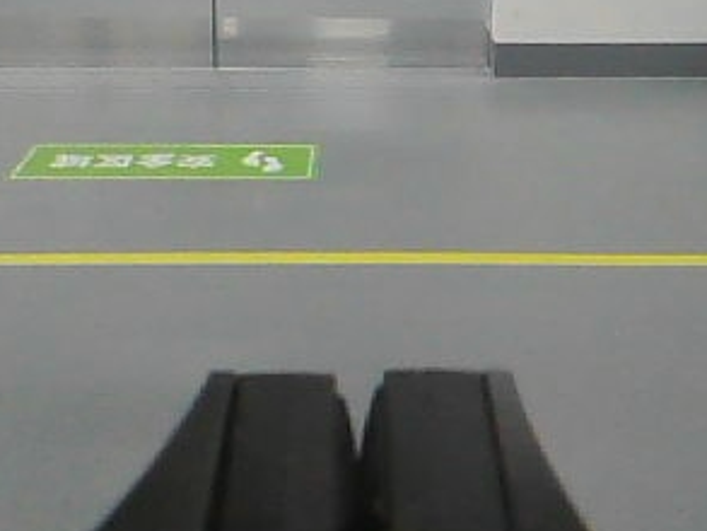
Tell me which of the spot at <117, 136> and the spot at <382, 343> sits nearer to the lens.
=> The spot at <382, 343>.
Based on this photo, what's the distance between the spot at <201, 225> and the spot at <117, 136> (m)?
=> Approx. 0.69 metres.
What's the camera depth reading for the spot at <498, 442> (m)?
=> Approx. 0.12 metres.
